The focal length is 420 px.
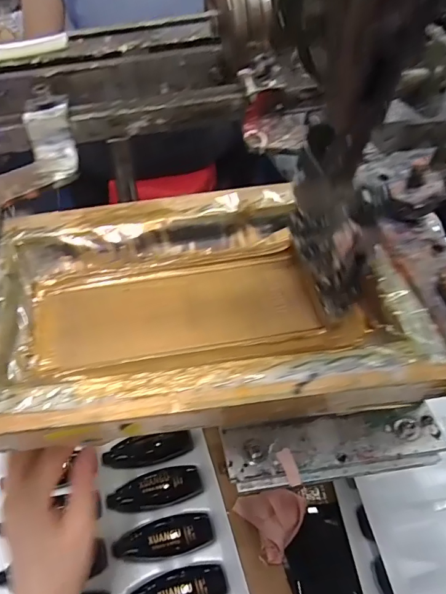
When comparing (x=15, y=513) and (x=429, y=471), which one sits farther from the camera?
(x=429, y=471)

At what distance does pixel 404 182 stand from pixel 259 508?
33.2 cm

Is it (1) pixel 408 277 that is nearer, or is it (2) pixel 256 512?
(1) pixel 408 277

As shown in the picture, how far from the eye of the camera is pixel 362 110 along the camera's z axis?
0.196 metres

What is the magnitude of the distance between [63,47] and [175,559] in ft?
1.526

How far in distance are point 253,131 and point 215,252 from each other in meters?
0.109

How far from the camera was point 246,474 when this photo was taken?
253 mm

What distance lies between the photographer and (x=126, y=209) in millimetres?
293

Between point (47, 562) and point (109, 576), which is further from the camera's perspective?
point (109, 576)

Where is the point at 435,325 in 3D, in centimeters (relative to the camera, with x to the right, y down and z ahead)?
(10.4, 1.8, 22.6)

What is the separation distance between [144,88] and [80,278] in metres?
0.178

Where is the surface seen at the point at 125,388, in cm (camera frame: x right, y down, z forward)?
(-4.8, 4.5, 19.5)

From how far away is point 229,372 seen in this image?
20.4 cm

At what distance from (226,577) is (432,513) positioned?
20.4cm

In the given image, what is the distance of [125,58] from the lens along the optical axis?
0.349 m

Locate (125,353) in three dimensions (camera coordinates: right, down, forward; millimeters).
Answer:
(-56, 34, 231)

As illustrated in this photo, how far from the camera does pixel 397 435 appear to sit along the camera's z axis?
0.279 meters

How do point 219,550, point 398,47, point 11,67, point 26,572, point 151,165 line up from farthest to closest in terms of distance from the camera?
point 151,165
point 219,550
point 11,67
point 26,572
point 398,47

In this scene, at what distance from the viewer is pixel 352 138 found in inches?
7.94

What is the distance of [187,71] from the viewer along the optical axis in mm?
362

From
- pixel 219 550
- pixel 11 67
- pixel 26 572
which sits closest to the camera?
pixel 26 572

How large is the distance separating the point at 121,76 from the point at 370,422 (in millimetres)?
317

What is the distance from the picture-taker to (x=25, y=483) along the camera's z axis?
0.821 feet
